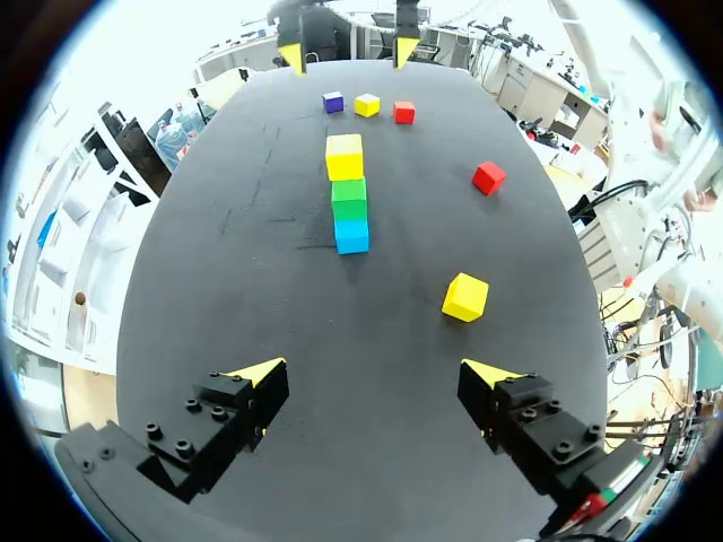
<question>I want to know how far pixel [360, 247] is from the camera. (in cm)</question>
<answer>Approx. 22.9 cm.</answer>
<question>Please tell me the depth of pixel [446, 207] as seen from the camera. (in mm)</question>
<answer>Approx. 265 mm.</answer>
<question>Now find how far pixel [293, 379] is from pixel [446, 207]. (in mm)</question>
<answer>Approx. 248 mm.</answer>
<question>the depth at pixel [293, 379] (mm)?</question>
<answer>Approx. 190 mm.</answer>
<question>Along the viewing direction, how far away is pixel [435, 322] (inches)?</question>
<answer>Approx. 8.4 in.</answer>
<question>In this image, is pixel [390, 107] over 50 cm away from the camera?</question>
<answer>No.</answer>
